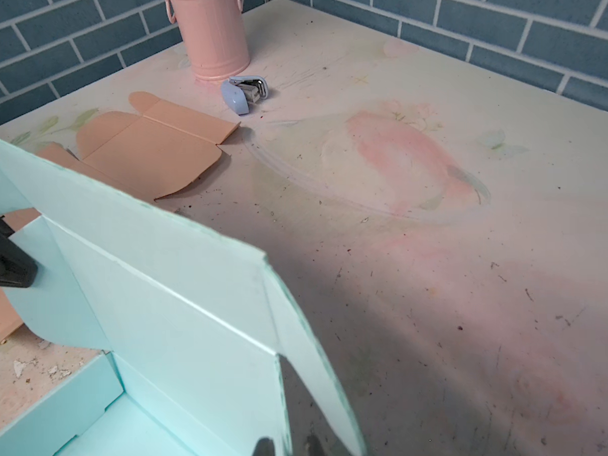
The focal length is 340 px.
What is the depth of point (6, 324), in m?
0.29
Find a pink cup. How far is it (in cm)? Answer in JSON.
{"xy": [205, 1], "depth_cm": 42.9}
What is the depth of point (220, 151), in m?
0.40
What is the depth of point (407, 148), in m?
0.37
